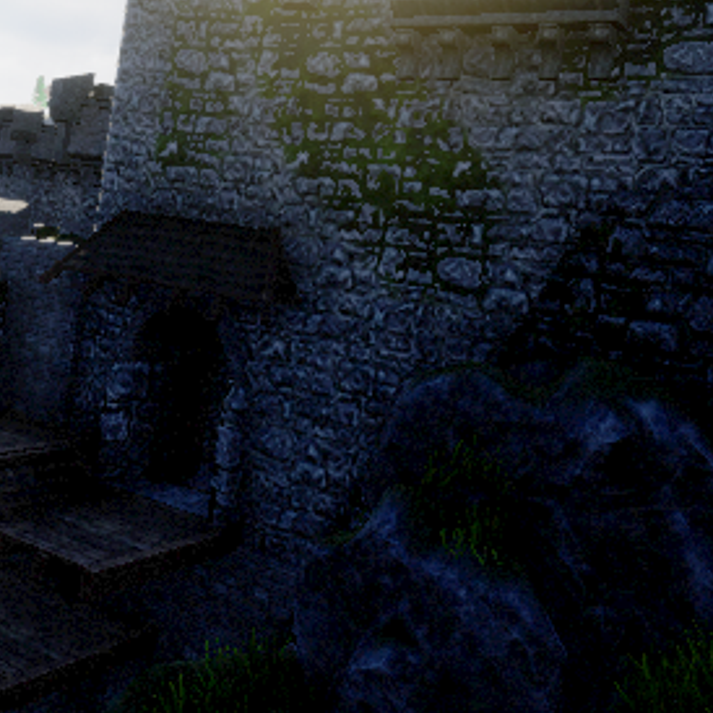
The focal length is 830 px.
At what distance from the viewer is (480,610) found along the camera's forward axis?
356 inches

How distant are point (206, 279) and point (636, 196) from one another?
824 cm

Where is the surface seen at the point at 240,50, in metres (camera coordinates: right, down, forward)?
(-2.25, -6.12, 16.58)

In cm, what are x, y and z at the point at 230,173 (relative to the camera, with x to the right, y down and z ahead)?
(-239, -368, 1678)

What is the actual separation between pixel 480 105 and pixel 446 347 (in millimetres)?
4062

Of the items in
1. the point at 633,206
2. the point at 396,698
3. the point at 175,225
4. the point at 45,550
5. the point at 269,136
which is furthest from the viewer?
the point at 175,225

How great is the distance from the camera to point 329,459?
607 inches

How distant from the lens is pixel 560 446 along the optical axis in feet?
32.3

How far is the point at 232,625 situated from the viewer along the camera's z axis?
54.8ft

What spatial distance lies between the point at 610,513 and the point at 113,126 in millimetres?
14158

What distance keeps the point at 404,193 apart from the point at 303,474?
5.34 m

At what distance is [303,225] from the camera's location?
15.7 m

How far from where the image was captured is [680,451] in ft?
31.4

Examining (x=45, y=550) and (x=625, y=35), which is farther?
(x=45, y=550)

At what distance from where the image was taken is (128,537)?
626 inches

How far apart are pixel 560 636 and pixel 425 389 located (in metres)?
3.47

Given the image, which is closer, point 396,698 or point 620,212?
point 396,698

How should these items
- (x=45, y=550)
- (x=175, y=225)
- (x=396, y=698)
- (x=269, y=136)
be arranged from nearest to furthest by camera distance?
1. (x=396, y=698)
2. (x=45, y=550)
3. (x=269, y=136)
4. (x=175, y=225)

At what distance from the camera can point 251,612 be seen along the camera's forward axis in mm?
16431

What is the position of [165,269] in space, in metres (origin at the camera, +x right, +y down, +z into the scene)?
(-3.53, -1.79, 16.92)

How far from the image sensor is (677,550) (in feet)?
31.3

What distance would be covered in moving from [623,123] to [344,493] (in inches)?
310

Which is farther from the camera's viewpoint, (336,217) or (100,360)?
(100,360)
